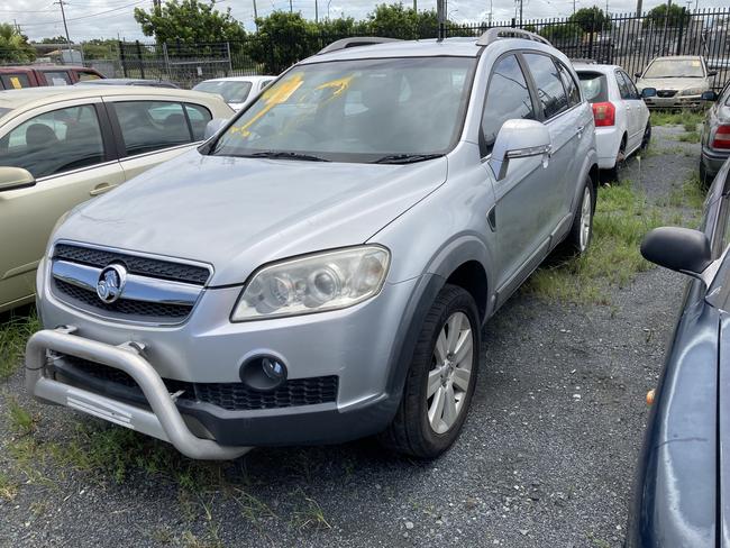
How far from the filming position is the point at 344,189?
257 cm

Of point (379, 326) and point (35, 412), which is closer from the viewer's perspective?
point (379, 326)

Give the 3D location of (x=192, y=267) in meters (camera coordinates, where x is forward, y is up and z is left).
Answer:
(2.18, 0.02, 0.60)

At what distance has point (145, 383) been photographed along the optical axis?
6.76ft

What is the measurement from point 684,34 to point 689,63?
6831 mm

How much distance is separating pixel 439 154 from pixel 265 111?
1.28m

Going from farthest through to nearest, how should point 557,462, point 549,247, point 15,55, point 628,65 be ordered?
point 15,55
point 628,65
point 549,247
point 557,462

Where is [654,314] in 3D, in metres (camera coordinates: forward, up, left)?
(4.09, -0.27, -1.91)

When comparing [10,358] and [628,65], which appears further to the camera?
[628,65]

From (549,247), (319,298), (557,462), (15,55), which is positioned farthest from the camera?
(15,55)

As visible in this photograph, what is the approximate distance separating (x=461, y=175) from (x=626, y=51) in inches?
823

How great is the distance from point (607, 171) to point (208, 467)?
6699mm

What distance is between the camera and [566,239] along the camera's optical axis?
4836 mm

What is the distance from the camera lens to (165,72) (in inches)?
821

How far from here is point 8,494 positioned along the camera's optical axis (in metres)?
2.57

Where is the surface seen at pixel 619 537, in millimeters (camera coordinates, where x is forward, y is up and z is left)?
(2252, -956, -923)

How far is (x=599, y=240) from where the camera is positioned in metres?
5.55

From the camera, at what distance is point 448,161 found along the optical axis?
2803 millimetres

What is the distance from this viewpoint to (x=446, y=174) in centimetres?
275

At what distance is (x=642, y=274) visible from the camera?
483 centimetres

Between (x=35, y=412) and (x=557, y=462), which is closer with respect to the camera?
(x=557, y=462)

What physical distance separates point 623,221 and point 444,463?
156 inches

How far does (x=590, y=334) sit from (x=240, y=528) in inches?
97.2
